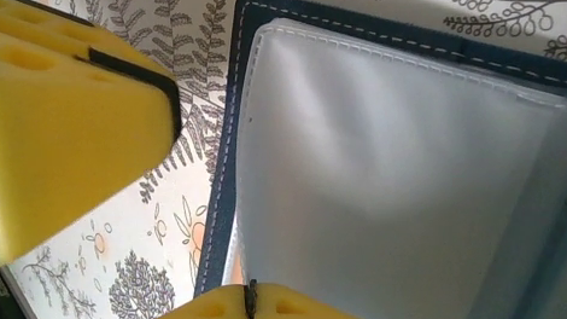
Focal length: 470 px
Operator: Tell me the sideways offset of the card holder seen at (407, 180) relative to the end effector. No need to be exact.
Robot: right 3 cm
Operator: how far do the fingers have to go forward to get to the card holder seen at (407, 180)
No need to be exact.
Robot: 1 cm
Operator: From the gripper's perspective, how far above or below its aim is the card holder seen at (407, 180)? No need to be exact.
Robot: up 2 cm
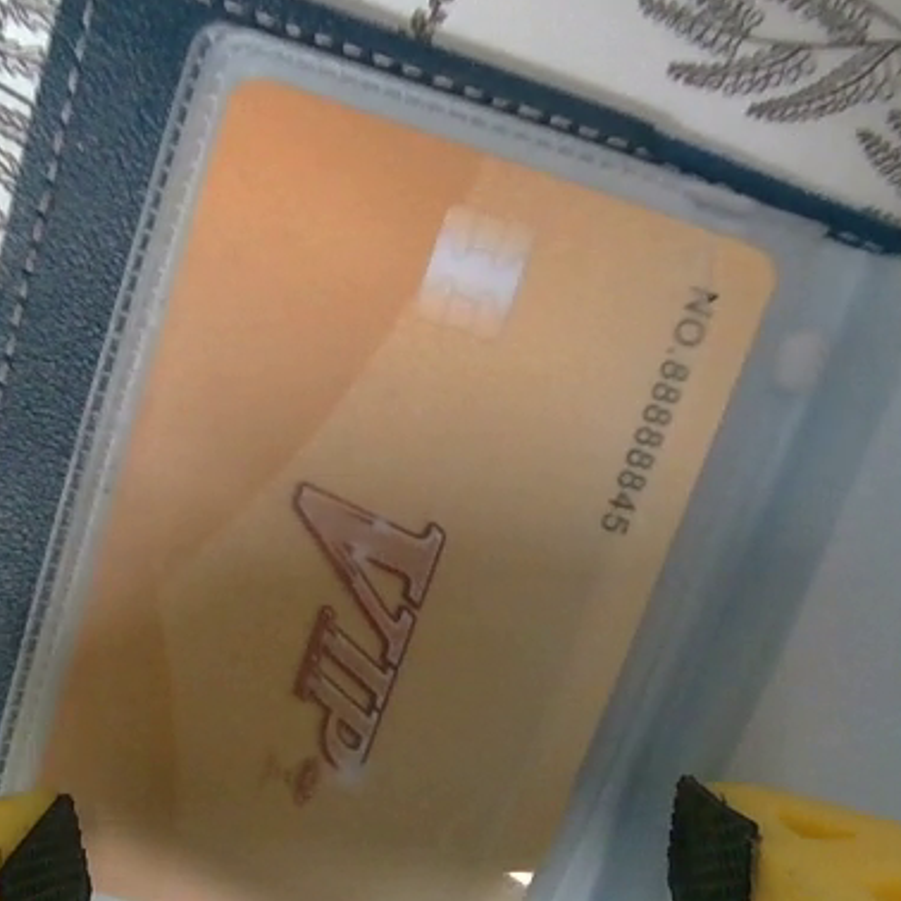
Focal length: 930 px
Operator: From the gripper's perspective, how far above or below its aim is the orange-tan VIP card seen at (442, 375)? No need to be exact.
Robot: up 4 cm
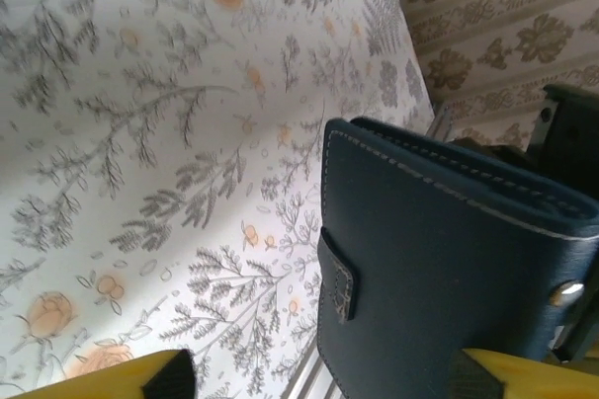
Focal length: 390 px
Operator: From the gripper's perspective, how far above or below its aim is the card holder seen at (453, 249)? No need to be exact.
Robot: up 3 cm
